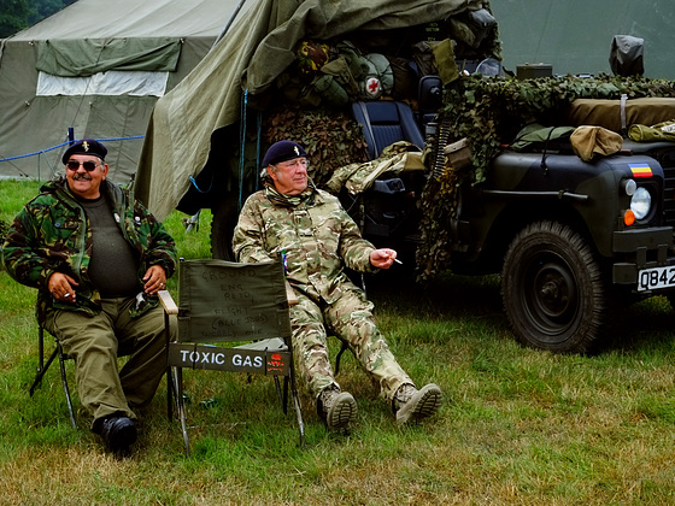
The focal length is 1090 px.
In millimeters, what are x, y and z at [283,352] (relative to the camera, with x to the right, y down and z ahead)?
(-253, 470, 5142)

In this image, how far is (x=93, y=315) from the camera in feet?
18.0

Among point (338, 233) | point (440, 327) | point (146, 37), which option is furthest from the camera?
point (146, 37)

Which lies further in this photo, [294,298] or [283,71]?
[283,71]

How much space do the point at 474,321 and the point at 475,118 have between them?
5.11ft

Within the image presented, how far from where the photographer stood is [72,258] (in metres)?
5.49

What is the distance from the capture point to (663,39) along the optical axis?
12766mm

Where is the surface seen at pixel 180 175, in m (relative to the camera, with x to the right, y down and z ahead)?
(-1.25, -0.62, 8.65)

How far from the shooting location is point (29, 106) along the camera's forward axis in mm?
16988

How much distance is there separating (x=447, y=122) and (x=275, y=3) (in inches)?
74.8

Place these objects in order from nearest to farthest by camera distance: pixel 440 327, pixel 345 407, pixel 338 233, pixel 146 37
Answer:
pixel 345 407
pixel 338 233
pixel 440 327
pixel 146 37

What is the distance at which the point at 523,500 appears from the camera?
4340mm

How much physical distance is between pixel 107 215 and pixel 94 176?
217 millimetres

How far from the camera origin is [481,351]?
6.75 meters

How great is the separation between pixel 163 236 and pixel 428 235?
2.09 meters

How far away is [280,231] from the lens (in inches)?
239

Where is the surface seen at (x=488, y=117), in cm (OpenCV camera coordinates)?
(96, -86, 686)

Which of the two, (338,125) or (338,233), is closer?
(338,233)

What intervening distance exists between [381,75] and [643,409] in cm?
383

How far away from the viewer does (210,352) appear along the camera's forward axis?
508cm

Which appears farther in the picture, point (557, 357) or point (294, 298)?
point (557, 357)

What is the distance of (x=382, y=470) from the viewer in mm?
4747

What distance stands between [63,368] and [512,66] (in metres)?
10.2
